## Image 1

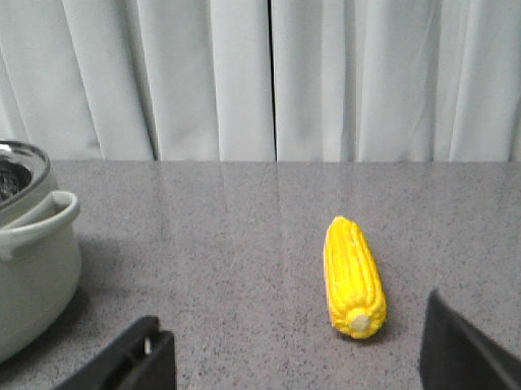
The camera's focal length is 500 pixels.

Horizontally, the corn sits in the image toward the right.
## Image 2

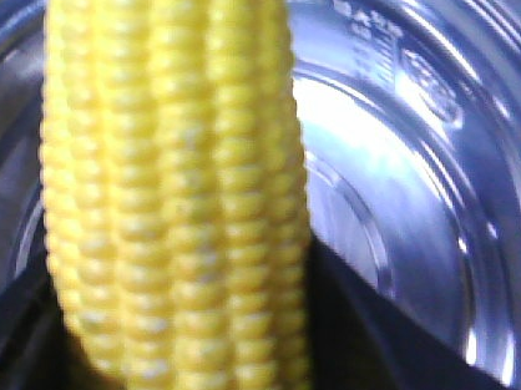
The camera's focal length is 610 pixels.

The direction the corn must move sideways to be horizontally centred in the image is right.
